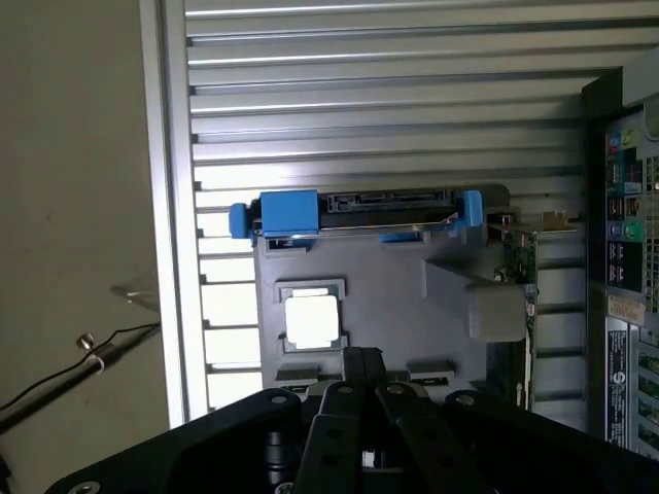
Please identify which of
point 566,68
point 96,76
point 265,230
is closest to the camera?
point 265,230

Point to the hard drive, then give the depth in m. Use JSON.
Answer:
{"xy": [355, 211], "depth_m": 0.190}

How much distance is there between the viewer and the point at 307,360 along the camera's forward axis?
0.344 meters

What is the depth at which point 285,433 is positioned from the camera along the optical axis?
0.102 m

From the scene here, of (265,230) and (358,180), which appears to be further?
(358,180)

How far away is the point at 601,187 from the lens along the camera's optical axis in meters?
0.326

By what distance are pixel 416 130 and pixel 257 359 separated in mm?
240

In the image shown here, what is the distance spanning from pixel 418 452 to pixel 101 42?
1.422 meters

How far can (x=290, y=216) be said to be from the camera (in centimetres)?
18.5

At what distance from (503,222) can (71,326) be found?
1312mm

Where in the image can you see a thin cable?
[66, 371]

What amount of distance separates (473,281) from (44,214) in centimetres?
134.6

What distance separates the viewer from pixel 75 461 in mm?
1235

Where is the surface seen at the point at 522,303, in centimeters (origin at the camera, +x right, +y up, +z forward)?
(9.8, -2.6, 20.4)

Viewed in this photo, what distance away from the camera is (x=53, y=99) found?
3.837 feet

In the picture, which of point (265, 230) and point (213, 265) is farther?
point (213, 265)

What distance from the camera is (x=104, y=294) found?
119.8 centimetres

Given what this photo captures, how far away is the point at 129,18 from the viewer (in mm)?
1148

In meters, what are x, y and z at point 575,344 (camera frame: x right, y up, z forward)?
(0.216, -0.081, 0.353)

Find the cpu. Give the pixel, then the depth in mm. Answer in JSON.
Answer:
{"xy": [311, 320], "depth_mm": 330}
